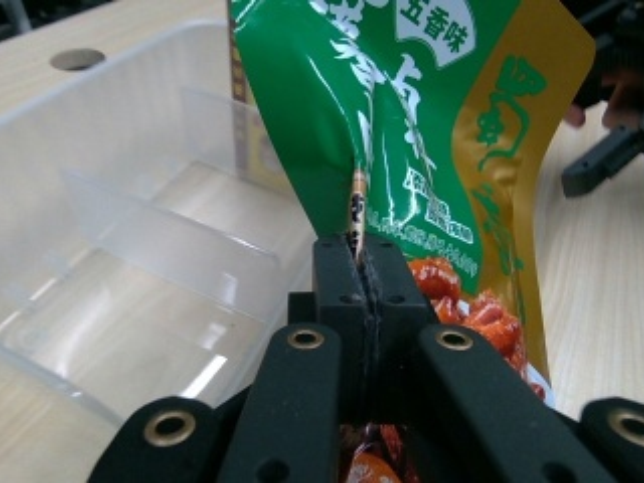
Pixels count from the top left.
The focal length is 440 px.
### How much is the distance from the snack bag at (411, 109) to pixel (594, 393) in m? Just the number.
0.190

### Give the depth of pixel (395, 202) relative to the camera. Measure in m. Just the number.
0.130

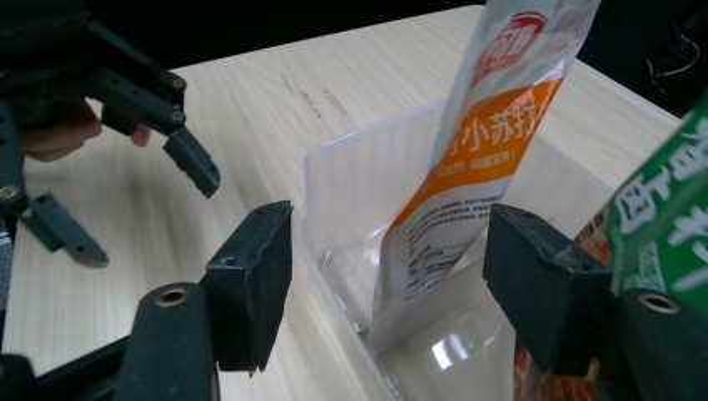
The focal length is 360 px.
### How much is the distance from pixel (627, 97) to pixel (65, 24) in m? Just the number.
0.493

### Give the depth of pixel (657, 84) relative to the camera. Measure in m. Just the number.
1.227

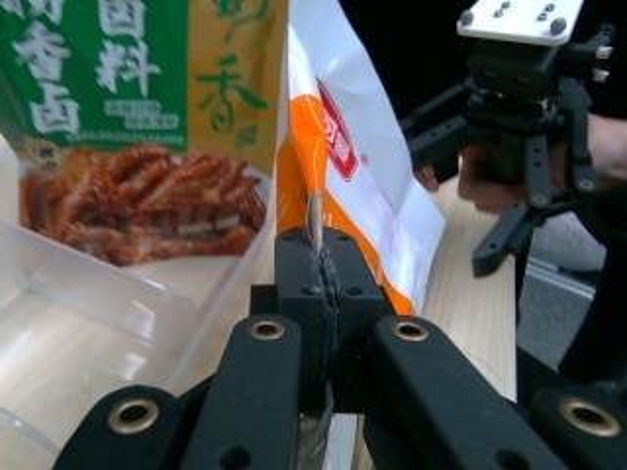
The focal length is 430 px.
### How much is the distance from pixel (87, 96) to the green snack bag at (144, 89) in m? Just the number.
0.028

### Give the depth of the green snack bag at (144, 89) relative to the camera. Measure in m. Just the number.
0.205

